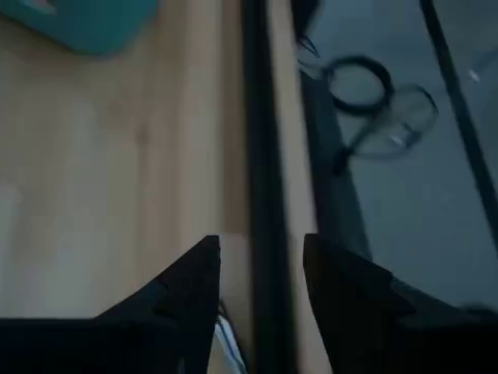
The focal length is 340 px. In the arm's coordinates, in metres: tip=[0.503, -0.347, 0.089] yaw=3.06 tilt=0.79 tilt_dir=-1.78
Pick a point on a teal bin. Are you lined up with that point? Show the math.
Teal bin: at (92, 25)
Going straight down, the gripper lands at: (225, 284)
Gap right in the image ≈ -0.085 m
Gap up in the image ≈ 0.145 m
Image right, in the arm's axes = (cos(yaw), sin(yaw)) = (cos(3.06), sin(3.06)) = (-0.997, 0.082)
Image up, in the arm's axes = (-sin(yaw), cos(yaw)) = (-0.082, -0.997)
Move = gap right * image right + gap up * image up = -0.085 * (-0.997, 0.082) + 0.145 * (-0.082, -0.997) = (0.073, -0.152) m
Goal = tip + move = (0.503, -0.347) + (0.073, -0.152) = (0.576, -0.499) m
Length of the move = sqrt(0.073^2 + (-0.152)^2) = 0.169 m
Lined up (within 0.02 m)? 0.169 >= 0.02, so no
